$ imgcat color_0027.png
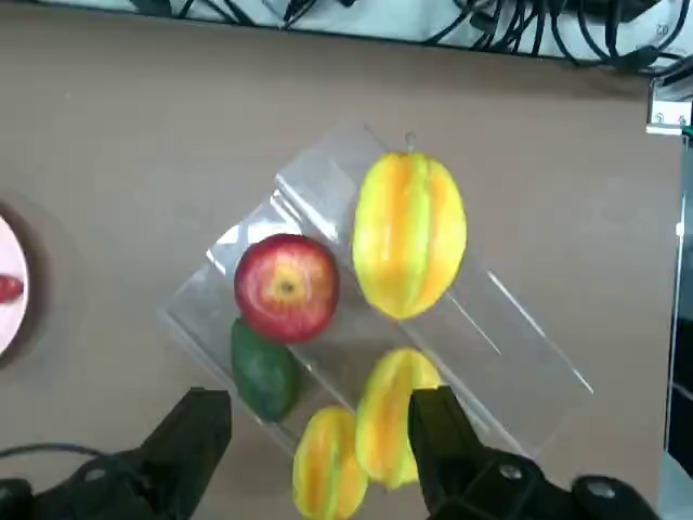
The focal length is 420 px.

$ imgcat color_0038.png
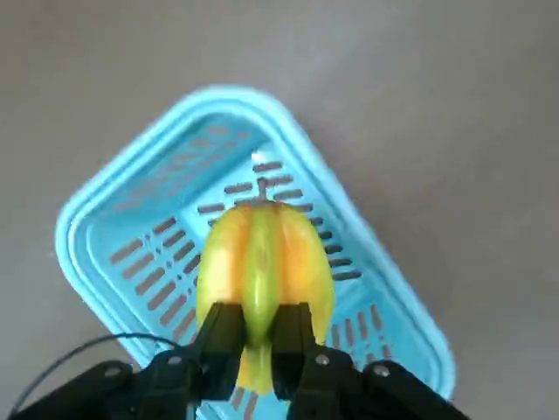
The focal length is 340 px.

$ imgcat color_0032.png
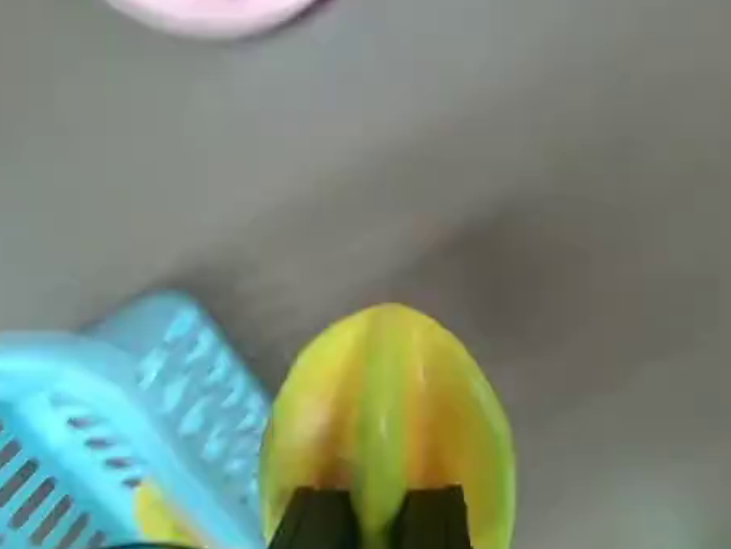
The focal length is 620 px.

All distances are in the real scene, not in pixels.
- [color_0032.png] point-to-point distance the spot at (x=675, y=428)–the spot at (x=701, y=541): 12.6 centimetres
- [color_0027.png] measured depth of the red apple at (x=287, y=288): 28.1 centimetres
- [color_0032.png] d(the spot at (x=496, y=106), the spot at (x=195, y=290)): 24.1 centimetres
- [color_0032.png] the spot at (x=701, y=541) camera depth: 50.1 centimetres
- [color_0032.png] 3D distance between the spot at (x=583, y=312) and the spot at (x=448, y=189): 13.5 centimetres
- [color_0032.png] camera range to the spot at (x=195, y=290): 44.9 centimetres
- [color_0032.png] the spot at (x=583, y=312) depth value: 44.0 centimetres
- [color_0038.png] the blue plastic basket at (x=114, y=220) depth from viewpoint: 32.0 centimetres
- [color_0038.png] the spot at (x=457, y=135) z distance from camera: 38.6 centimetres
